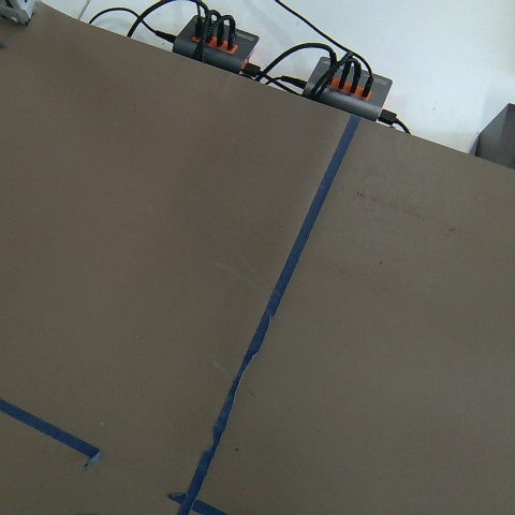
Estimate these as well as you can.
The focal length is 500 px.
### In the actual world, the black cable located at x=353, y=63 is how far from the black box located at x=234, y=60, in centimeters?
14.1

